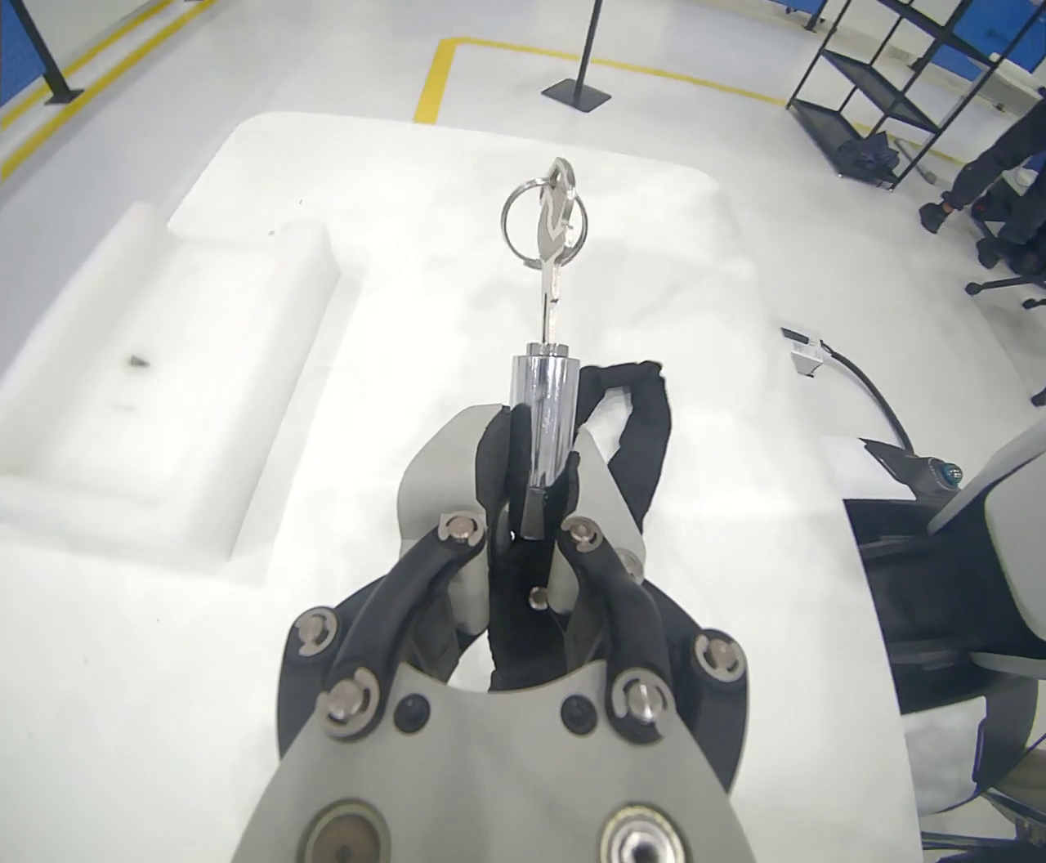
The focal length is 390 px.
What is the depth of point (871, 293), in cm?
148.7
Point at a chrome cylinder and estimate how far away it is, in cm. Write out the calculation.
Position in the image: (546, 376)
Opposite edges: (534, 538), (547, 344)
Apparent size = √((547 − 534)² + (538 − 344)²) = 194 px
Physical size ≈ 5.6 cm
Depth = focal length × physical size / apparent size = 390 × 5.6 / 194 = 11.3 cm
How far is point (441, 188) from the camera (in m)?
0.414
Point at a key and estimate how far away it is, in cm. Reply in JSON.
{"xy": [557, 196], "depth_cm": 12.4}
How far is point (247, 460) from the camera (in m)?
0.247
